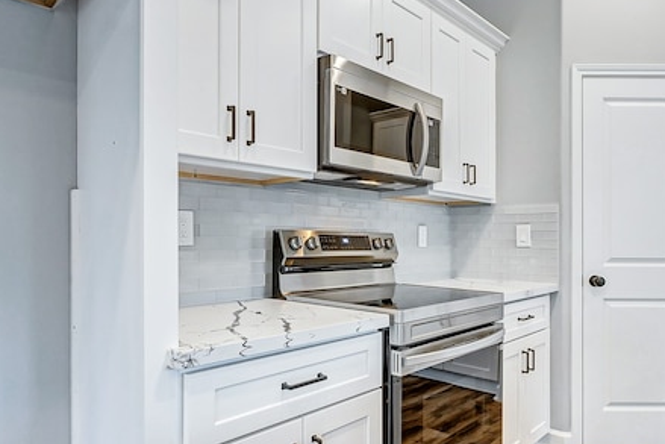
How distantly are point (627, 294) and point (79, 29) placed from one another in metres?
2.85

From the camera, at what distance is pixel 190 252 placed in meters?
1.78

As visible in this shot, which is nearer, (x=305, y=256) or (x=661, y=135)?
(x=305, y=256)

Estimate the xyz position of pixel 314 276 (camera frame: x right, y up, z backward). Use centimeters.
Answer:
(-8, -23, -210)

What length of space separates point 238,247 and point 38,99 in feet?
2.67

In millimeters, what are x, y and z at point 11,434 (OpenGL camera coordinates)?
(-877, -580, -1336)

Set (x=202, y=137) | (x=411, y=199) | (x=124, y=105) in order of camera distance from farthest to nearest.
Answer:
(x=411, y=199), (x=202, y=137), (x=124, y=105)

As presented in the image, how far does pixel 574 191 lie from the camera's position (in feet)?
9.11

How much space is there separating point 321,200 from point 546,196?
140 cm

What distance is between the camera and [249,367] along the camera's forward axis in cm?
120

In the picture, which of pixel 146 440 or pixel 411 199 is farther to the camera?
pixel 411 199

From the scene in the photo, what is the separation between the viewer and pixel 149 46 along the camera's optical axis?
1130mm

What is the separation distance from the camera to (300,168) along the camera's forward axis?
1777 mm

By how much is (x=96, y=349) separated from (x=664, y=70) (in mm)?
3077

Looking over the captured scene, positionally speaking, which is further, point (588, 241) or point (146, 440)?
point (588, 241)

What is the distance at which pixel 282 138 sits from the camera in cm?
173

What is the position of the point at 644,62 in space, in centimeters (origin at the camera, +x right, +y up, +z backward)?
(172, 87, -280)

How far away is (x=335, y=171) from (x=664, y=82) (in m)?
2.09

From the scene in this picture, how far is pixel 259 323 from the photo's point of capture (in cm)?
139

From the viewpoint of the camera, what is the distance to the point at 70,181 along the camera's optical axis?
58.3 inches

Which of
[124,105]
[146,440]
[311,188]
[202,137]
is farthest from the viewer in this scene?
[311,188]

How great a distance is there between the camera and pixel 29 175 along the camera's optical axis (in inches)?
55.3

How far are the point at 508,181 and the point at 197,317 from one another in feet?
7.06
